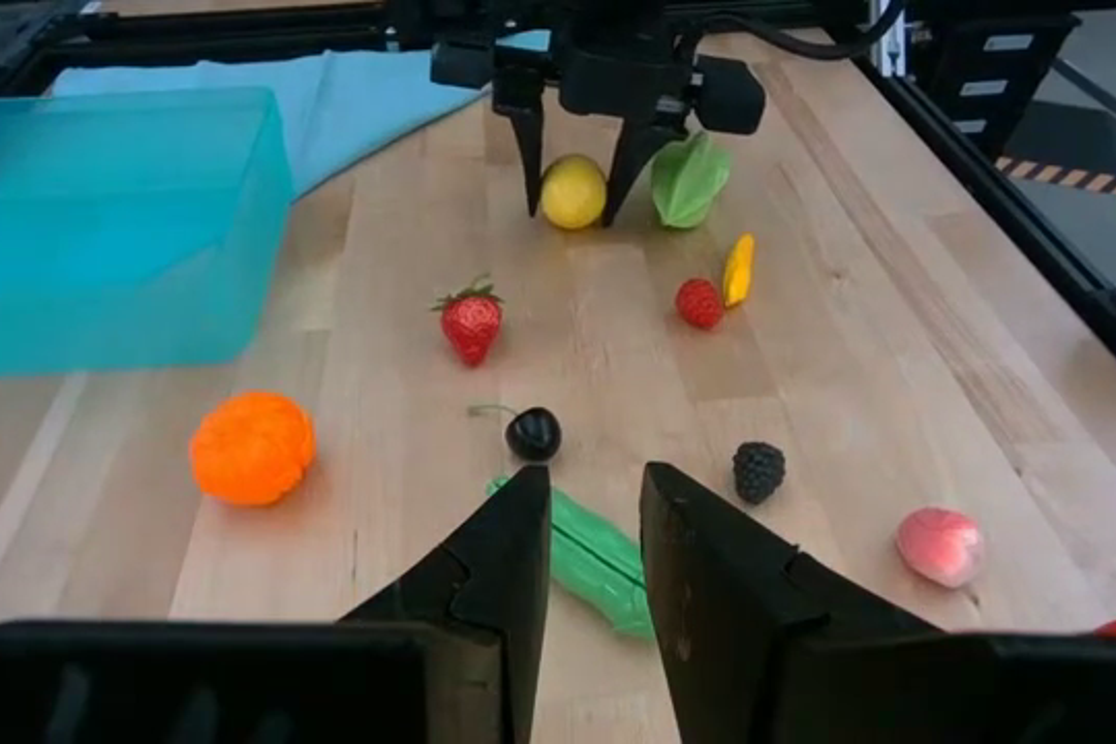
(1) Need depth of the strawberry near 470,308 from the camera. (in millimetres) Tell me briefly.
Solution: The strawberry near 470,308 lies at roughly 342 millimetres from the camera.
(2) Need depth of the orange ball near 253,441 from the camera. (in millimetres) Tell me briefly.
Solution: The orange ball near 253,441 lies at roughly 277 millimetres from the camera.
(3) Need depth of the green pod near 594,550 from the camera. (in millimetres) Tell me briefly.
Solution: The green pod near 594,550 lies at roughly 252 millimetres from the camera.
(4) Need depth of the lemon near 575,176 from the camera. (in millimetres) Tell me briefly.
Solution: The lemon near 575,176 lies at roughly 402 millimetres from the camera.
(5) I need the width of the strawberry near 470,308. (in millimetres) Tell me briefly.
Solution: The strawberry near 470,308 is roughly 32 millimetres across.
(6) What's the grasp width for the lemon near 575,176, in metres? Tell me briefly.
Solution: For the lemon near 575,176, the width is 0.038 metres.
